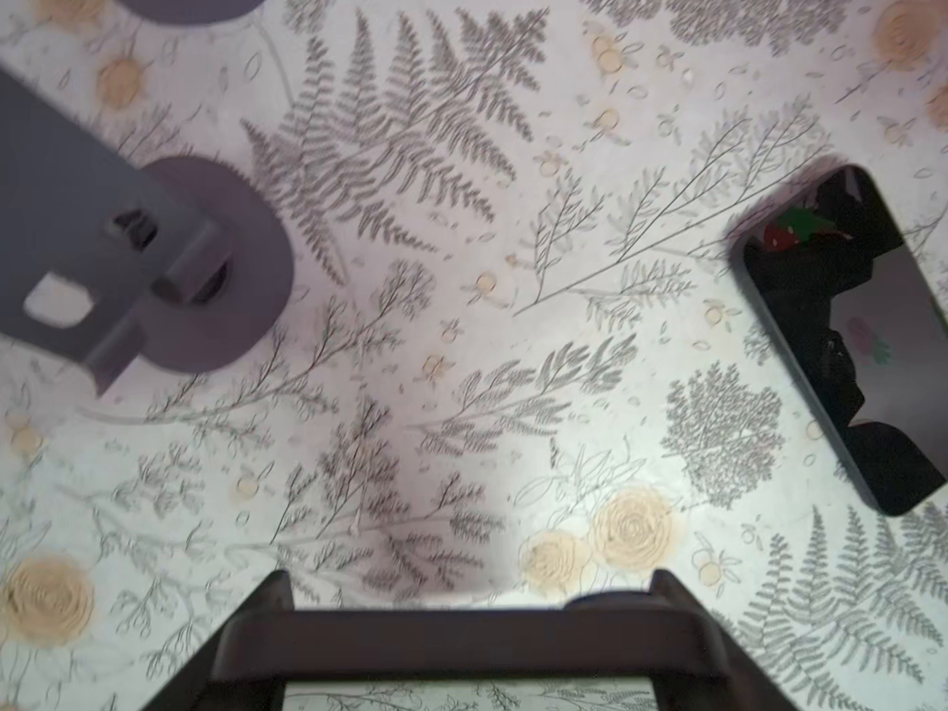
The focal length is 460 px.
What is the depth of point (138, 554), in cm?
20.2
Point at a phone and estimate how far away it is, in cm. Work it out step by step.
Position in the image: (834, 284)
Edges: (789, 202), (946, 481)
Apparent size = sqrt((946 - 789)^2 + (481 - 202)^2) = 320 px
Actual size ≈ 14.6 cm
Depth = focal length * actual size / apparent size = 460 * 14.6 / 320 = 21.0 cm
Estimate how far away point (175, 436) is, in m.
0.201
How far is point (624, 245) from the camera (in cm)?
21.1
